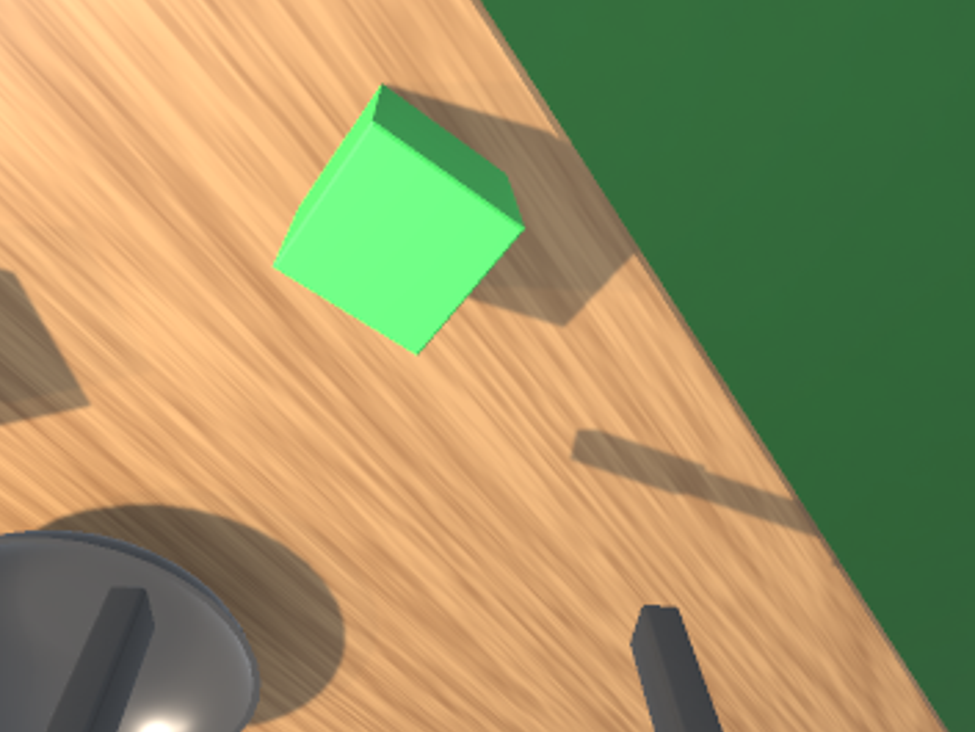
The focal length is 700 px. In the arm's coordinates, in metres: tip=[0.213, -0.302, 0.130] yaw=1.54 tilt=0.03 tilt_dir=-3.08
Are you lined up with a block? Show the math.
Block: at (401, 225)
Spot straight below the gripper: (405, 347)
Offset right in the picture ≈ -0.002 m
Offset up in the picture ≈ 0.059 m
Picture right, in the arm's axes = (cos(yaw), sin(yaw)) = (cos(1.54), sin(1.54)) = (0.031, 1.000)
Picture up, in the arm's axes = (-sin(yaw), cos(yaw)) = (-1.000, 0.031)
Move = offset right · picture right + offset up · picture up = -0.002 · (0.031, 1.000) + 0.059 · (-1.000, 0.031) = (-0.059, 0.000) m
New position = tip + move = (0.213, -0.302) + (-0.059, 0.000) = (0.154, -0.302) m
Distance to move = √((-0.059)² + 0.000²) = 0.059 m
Lined up (within 0.02 m)? 0.059 ≥ 0.02, so no
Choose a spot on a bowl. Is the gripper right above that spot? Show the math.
Bowl: at (31, 628)
Spot straight below the gripper: (405, 347)
Offset right in the picture ≈ -0.150 m
Offset up in the picture ≈ -0.140 m
Picture right, in the arm's axes = (cos(yaw), sin(yaw)) = (cos(1.54), sin(1.54)) = (0.031, 1.000)
Picture up, in the arm's axes = (-sin(yaw), cos(yaw)) = (-1.000, 0.031)
Move = offset right · picture right + offset up · picture up = -0.150 · (0.031, 1.000) + (-0.140) · (-1.000, 0.031) = (0.135, -0.154) m
New position = tip + move = (0.213, -0.302) + (0.135, -0.154) = (0.348, -0.456) m
Distance to move = √(0.135² + (-0.154)²) = 0.205 m
Lined up (within 0.02 m)? 0.205 ≥ 0.02, so no
